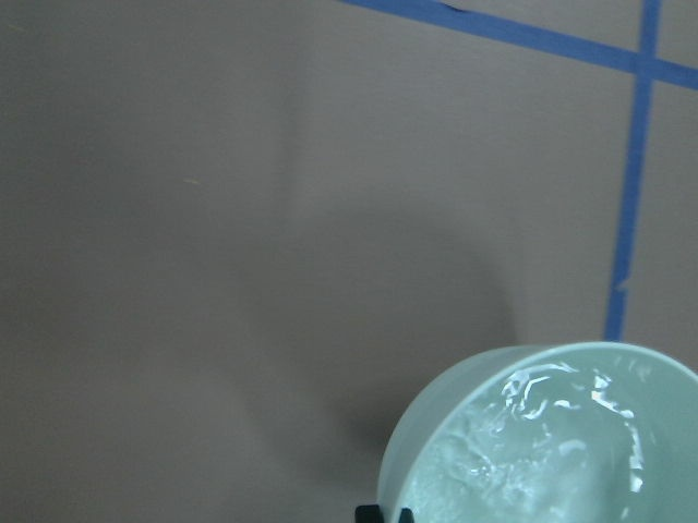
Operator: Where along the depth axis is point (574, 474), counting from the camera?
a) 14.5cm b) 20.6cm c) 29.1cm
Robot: b
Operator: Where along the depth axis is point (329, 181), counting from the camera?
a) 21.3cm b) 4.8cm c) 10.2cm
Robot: a
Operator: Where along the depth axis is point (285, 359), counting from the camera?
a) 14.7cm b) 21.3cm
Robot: b
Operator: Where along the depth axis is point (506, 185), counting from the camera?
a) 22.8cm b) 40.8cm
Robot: a
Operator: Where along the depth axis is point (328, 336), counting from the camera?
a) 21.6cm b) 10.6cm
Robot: a
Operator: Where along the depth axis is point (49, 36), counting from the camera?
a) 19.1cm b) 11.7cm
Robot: a
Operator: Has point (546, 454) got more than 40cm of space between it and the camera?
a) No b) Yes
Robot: a
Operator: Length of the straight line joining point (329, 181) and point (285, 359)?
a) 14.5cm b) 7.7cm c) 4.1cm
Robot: b
